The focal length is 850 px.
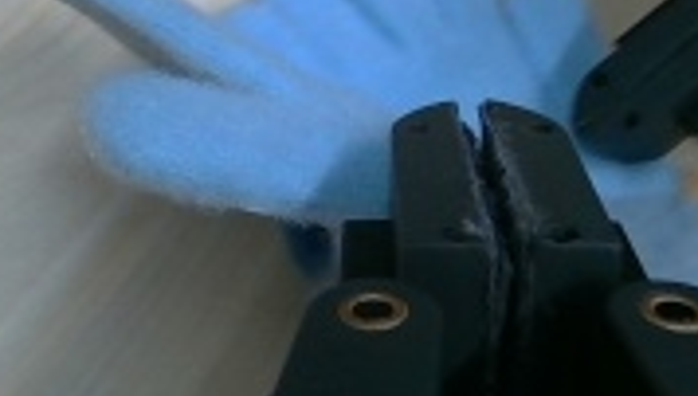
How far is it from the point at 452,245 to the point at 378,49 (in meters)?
0.110

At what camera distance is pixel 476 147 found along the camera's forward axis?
10.9 centimetres

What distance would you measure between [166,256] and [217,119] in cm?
4.2

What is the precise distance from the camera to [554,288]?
7.8cm

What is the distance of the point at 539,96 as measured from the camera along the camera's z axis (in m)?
0.185

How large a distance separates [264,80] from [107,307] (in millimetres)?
49

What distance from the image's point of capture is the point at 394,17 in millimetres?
187

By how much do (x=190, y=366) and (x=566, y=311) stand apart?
9.1 cm

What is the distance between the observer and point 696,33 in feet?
0.528

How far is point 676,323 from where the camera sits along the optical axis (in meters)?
0.070

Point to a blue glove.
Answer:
(315, 64)

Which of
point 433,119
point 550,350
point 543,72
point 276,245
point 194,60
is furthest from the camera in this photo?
point 543,72

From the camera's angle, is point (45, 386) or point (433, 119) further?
point (45, 386)

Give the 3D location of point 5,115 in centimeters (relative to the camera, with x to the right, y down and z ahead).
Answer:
(-6.6, -1.6, 16.8)

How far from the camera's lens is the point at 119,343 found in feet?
0.505

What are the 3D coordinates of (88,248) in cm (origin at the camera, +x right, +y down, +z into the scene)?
(-4.7, 0.9, 16.0)

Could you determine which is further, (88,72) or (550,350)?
(88,72)

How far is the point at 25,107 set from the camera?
17.0 centimetres
